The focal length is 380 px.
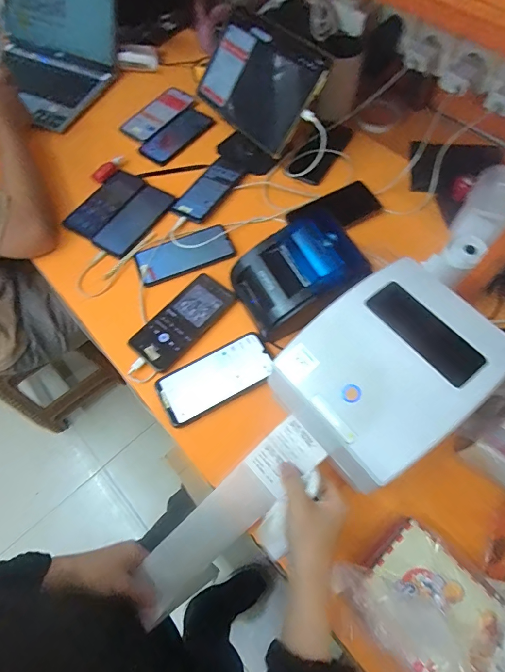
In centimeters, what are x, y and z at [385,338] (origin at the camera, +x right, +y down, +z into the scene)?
(13.8, 0.2, 39.6)

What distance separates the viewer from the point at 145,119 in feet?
2.621

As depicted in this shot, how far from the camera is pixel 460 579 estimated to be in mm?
391

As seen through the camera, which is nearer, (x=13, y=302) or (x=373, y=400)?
(x=373, y=400)

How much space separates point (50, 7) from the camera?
85.6 cm

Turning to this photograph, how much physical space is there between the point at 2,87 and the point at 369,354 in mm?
849

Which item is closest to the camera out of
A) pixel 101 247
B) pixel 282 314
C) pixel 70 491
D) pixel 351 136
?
pixel 282 314

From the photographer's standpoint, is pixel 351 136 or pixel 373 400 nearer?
pixel 373 400

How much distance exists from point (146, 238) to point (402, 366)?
19.17 inches

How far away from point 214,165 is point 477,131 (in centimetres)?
45.2

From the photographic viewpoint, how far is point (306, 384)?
0.404 metres

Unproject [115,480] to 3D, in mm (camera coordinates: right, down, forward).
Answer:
(-466, 493, 1293)

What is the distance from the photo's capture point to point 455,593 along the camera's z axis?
1.261ft

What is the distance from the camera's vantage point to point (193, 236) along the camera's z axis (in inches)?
25.95

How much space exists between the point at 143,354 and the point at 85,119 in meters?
0.582

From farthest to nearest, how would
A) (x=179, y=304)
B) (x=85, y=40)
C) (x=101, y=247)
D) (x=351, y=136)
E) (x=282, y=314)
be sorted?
(x=85, y=40) > (x=351, y=136) > (x=101, y=247) > (x=179, y=304) > (x=282, y=314)

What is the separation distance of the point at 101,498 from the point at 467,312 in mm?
1269

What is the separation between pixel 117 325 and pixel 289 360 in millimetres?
358

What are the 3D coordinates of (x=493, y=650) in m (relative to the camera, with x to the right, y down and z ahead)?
(0.222, 0.290, 0.351)

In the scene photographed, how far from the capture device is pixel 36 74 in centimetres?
92.5

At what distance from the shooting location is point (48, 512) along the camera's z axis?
1243 mm

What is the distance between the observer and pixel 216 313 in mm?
598

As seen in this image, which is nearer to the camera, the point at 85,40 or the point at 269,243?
the point at 269,243
